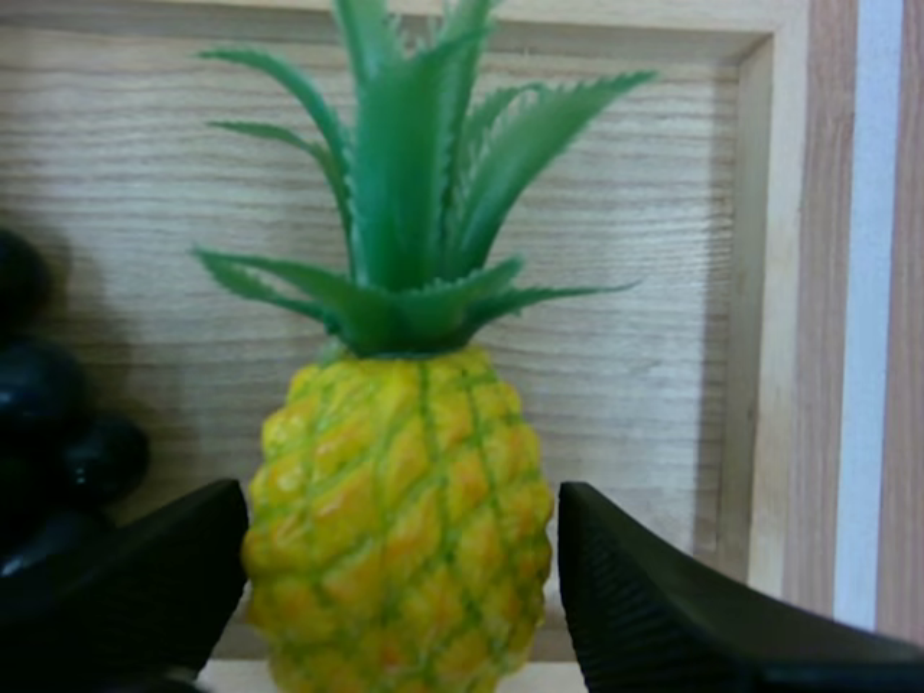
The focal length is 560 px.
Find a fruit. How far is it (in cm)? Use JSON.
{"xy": [23, 270], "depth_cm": 12.2}
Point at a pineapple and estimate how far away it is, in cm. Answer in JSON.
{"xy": [399, 549], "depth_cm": 7.8}
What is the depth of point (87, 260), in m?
0.137
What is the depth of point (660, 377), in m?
0.143
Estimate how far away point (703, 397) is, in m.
0.143
